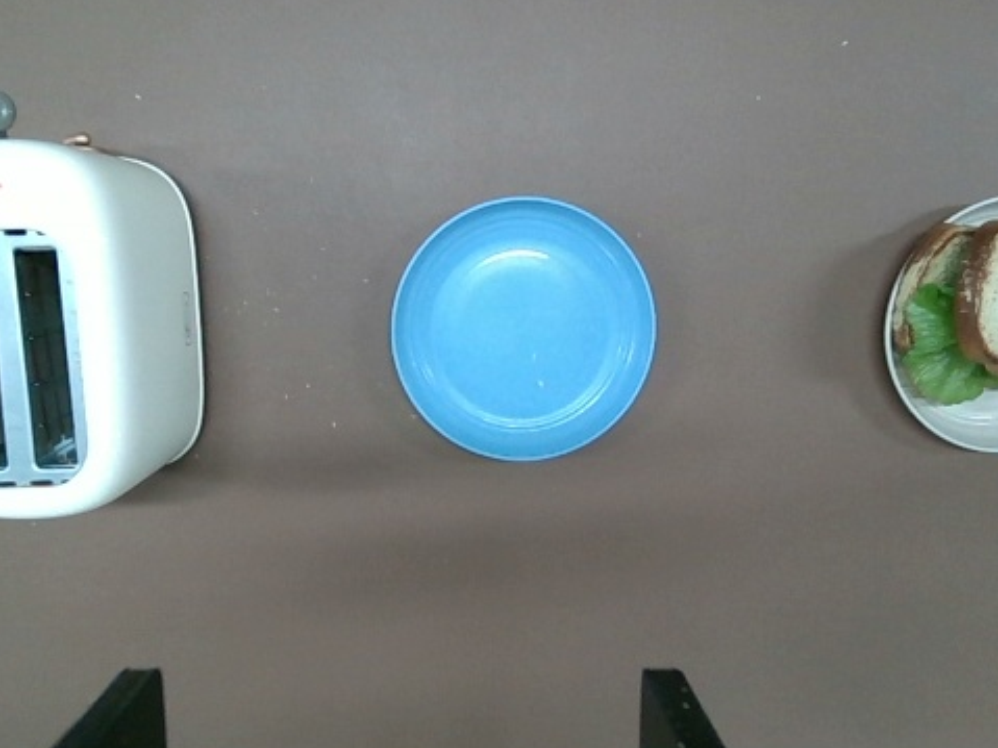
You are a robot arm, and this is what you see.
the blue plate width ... 8in
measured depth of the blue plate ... 25in
